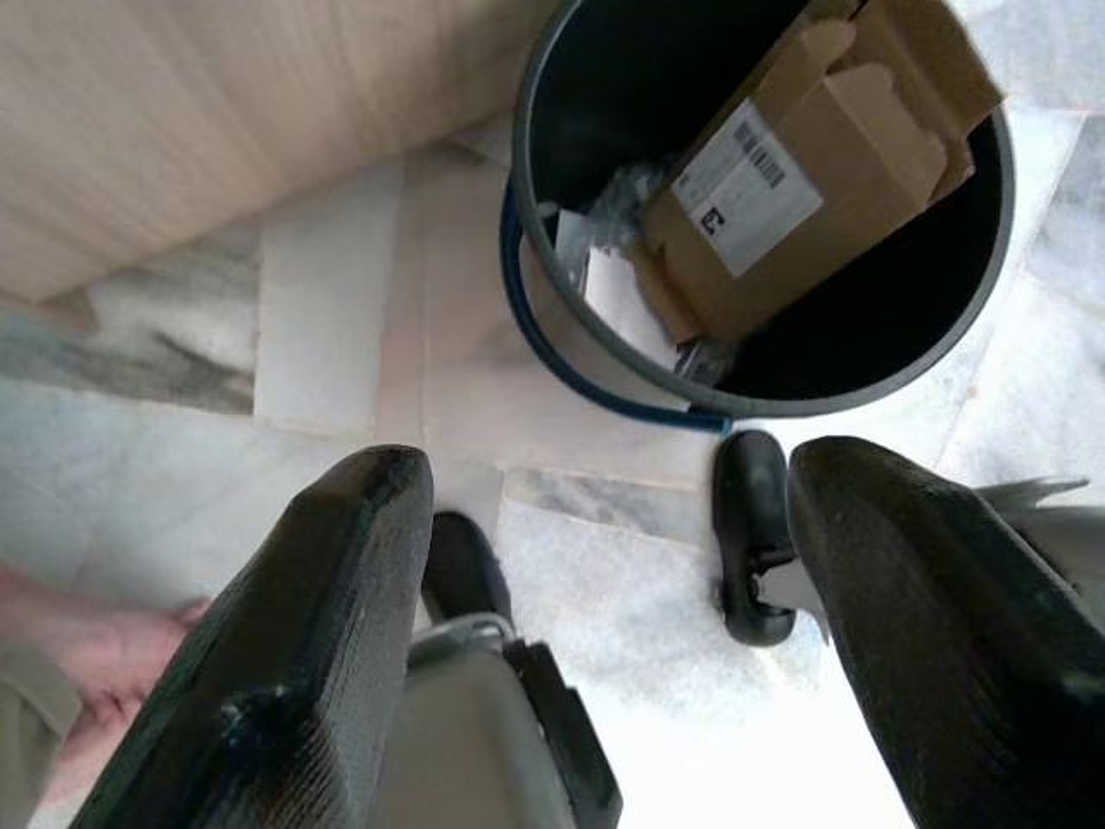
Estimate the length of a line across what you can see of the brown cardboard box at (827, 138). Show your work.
Real span ≈ 26.3 cm
Endpoints: (654, 260), (968, 39)
Span in pixels = √((968 - 654)² + (260 - 39)²) = 384 px
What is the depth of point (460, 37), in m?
0.444
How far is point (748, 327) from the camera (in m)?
0.550
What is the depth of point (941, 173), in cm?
40.5
